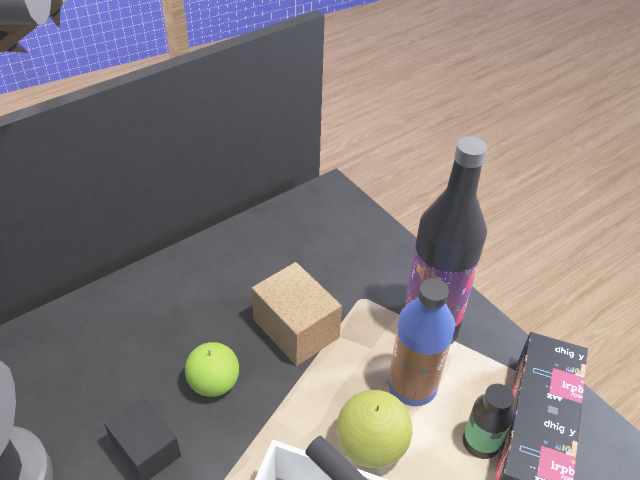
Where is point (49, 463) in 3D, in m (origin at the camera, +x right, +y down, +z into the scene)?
(-0.293, 0.242, 0.744)

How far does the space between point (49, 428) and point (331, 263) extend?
0.421 m

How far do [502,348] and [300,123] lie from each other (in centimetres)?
47.3

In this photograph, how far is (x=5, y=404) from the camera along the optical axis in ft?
2.128

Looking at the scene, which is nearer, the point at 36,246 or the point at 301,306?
the point at 301,306

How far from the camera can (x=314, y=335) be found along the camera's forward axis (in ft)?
2.762

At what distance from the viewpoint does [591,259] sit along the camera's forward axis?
2.112 metres

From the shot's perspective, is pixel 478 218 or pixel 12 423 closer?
pixel 12 423

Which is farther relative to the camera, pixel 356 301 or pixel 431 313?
pixel 356 301

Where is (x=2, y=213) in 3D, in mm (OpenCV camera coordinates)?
(-400, -33, 865)

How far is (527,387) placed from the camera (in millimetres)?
770

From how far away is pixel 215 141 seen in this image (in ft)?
3.322

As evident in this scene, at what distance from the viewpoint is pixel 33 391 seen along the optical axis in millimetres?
826

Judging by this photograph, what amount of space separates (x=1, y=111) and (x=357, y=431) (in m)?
2.312

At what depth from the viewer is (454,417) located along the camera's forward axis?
2.677 feet

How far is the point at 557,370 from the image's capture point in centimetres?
78.7

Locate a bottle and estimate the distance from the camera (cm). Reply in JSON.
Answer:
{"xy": [421, 345], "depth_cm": 73.7}

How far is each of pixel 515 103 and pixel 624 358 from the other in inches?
46.72
